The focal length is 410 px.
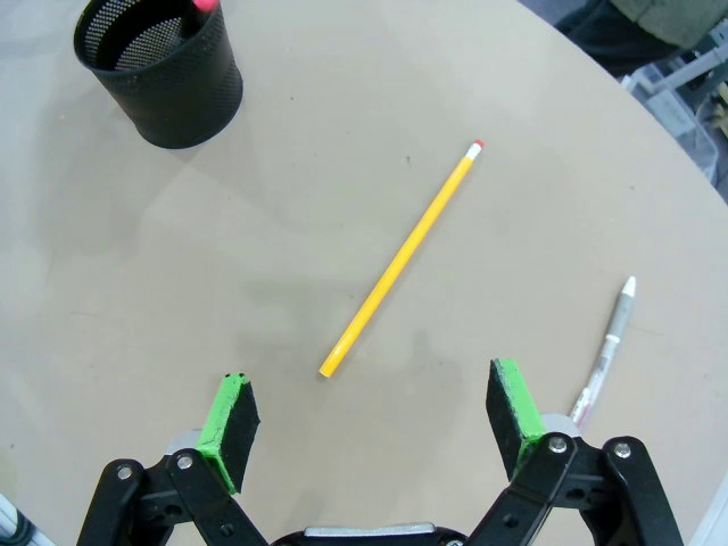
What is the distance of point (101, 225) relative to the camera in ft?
0.749

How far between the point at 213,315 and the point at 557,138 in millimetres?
275

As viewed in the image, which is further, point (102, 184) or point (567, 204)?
point (567, 204)

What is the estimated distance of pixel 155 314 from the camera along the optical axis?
0.230 meters

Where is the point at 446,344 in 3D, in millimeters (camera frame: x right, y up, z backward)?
(51, -38, -253)

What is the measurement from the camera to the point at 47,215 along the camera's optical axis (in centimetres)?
22.2

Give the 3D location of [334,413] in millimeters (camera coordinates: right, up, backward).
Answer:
(-18, -79, -240)

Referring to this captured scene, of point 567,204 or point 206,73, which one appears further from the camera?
point 567,204

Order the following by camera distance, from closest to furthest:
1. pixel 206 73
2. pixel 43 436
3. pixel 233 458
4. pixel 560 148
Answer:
pixel 233 458, pixel 206 73, pixel 43 436, pixel 560 148

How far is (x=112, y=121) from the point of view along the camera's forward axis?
0.234 metres

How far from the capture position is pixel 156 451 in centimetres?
22.2

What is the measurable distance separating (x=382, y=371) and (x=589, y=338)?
155 mm

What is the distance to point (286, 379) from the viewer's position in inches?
9.36

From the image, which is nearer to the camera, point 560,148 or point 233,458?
point 233,458

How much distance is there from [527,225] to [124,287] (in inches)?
10.58

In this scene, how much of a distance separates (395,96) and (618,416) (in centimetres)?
29.2

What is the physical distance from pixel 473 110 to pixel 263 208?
16.2cm

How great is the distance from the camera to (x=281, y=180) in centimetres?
24.8

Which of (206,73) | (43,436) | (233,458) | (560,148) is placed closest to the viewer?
(233,458)

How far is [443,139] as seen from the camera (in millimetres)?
265

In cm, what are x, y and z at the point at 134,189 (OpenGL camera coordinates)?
(-14.8, 6.0, -23.3)

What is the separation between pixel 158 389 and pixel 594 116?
0.383 metres

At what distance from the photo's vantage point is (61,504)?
205 millimetres
